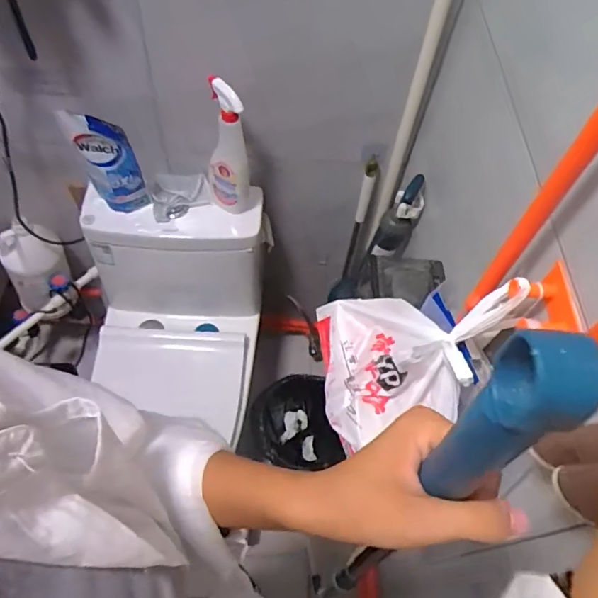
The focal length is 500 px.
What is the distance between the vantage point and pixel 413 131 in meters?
1.031

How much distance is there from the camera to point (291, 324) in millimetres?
1649

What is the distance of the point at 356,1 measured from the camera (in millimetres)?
840

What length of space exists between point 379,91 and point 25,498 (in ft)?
3.146

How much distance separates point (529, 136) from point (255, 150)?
0.544 m

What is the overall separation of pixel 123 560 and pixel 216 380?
0.996 m

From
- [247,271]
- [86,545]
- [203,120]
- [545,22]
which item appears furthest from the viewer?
[247,271]

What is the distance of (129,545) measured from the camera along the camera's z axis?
0.248m

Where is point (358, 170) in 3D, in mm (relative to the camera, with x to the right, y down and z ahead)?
(132, -286, 1110)

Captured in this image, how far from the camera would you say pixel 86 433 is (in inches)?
12.04

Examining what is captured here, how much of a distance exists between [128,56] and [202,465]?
2.710 ft

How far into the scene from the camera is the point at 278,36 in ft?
2.947

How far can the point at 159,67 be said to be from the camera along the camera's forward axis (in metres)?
0.940

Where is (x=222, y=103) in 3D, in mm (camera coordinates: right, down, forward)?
(-132, -341, 867)

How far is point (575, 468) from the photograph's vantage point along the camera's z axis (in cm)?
38.0

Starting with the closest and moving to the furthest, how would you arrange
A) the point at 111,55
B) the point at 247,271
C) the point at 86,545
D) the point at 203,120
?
the point at 86,545 → the point at 111,55 → the point at 203,120 → the point at 247,271

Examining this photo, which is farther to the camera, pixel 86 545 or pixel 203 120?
pixel 203 120

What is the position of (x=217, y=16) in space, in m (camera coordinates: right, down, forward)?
(-0.141, -0.485, 0.857)

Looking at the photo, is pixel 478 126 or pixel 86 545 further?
pixel 478 126

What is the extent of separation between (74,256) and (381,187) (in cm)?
86.3

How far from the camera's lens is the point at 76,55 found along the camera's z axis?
34.45 inches

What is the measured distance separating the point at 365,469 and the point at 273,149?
0.907 metres

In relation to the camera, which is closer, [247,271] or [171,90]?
[171,90]
